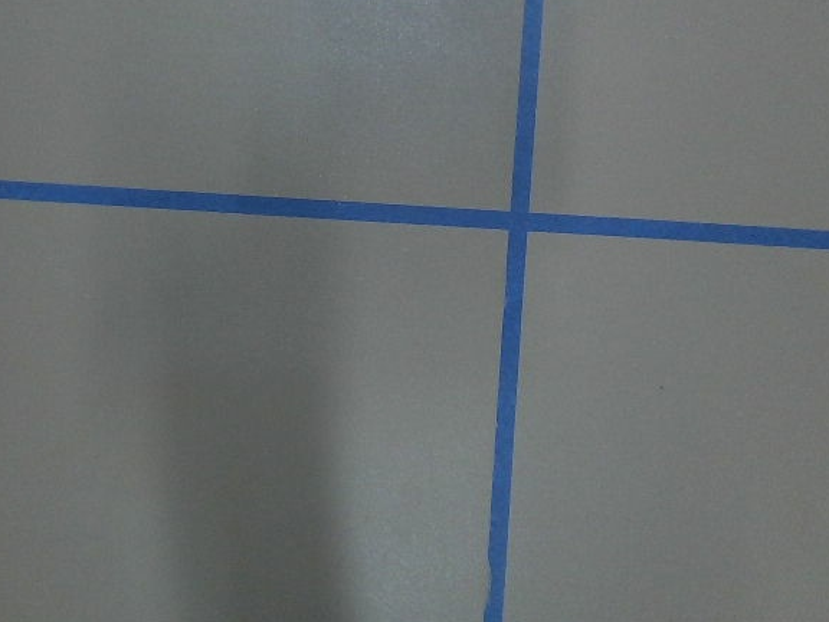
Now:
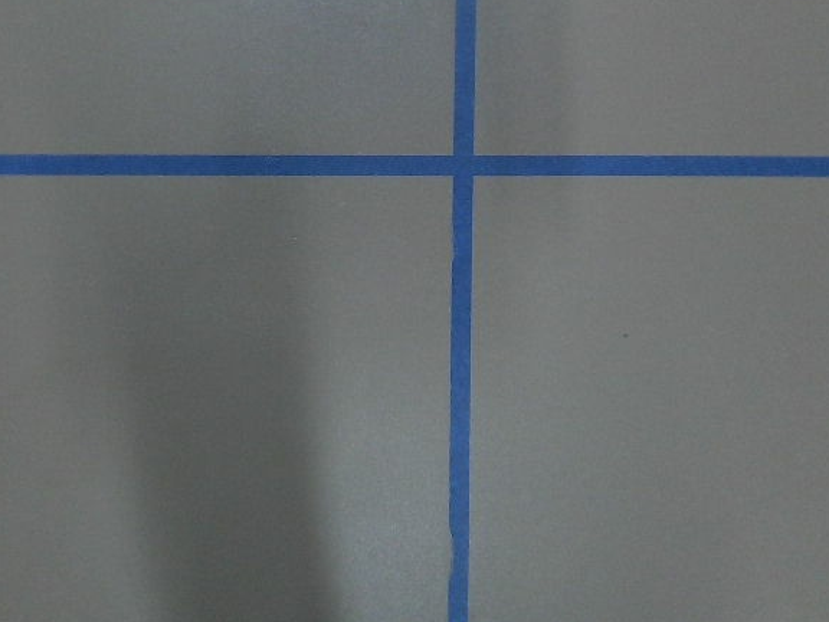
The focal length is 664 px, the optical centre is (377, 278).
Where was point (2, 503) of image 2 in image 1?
[69, 508]
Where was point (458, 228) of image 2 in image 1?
[511, 278]
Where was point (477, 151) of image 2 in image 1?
[532, 209]
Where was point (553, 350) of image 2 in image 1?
[593, 397]
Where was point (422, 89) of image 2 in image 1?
[485, 149]
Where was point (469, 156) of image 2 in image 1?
[525, 213]
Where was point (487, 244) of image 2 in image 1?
[537, 294]
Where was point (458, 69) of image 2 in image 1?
[519, 133]
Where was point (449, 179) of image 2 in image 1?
[505, 232]
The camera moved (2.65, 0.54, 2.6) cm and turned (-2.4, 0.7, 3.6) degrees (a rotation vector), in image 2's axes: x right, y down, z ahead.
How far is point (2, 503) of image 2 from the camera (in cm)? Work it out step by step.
Match in image 1: (69, 508)
Lens distortion: small
Without the rotation = (69, 508) rotated by (2.4, -0.7, -3.6) degrees = (78, 497)
Parallax in x = 78 - 2 = 76 px
Pixels from centre = 78 - 377 = -299 px
Depth = (focal length · move right - pixels from centre · move ahead) / parallax = (664 · 2.65 - (-299) · 2.6) / 76 = (1759.6 - (-777.4)) / 76 = 2537 / 76 = 33.4 cm
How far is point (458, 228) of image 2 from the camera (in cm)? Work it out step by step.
Match in image 1: (511, 278)
Lens distortion: small
Without the rotation = (511, 278) rotated by (2.4, -0.7, -3.6) degrees = (502, 242)
Parallax in x = 502 - 458 = 44 px
Pixels from centre = 502 - 377 = 125 px
Depth = (focal length · move right - pixels from centre · move ahead) / parallax = (664 · 2.65 - 125 · 2.6) / 44 = (1759.6 - 325) / 44 = 1434.6 / 44 = 32.6 cm
